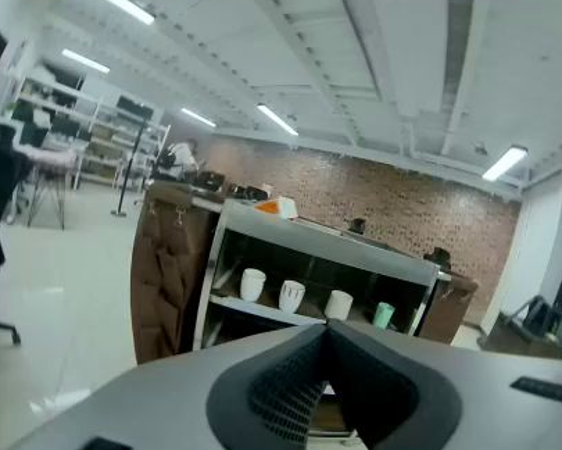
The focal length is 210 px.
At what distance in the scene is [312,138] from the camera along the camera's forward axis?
448.5 cm

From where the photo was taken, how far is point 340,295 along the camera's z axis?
715 mm

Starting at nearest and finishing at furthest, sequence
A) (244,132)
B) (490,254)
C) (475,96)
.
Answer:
(475,96)
(490,254)
(244,132)

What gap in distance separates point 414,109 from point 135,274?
268.0cm

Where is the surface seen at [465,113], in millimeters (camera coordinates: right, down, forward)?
(2179, -1403, 1747)

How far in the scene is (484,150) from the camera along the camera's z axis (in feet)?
5.805

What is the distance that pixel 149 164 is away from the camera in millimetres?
4547

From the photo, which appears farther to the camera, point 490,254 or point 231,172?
point 231,172

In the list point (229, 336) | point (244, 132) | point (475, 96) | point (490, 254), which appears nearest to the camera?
point (229, 336)

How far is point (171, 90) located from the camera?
13.839ft

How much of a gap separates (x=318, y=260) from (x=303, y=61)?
2.342 metres

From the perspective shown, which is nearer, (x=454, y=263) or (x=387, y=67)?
(x=387, y=67)

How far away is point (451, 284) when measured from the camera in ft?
2.007

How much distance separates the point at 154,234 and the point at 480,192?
4.507 m

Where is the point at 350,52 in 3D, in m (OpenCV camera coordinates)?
(0.668, -1.890, 1.795)

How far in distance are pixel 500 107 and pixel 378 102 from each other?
1.600m

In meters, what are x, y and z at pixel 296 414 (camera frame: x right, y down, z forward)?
(0.003, 0.086, 0.076)

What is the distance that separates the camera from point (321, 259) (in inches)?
41.61

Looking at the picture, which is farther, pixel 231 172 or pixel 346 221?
pixel 231 172

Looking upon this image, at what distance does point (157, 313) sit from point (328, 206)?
12.898ft

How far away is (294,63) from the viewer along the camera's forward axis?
237.2 centimetres

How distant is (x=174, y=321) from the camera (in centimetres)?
67.6

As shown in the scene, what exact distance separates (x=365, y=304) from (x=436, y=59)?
6.112ft
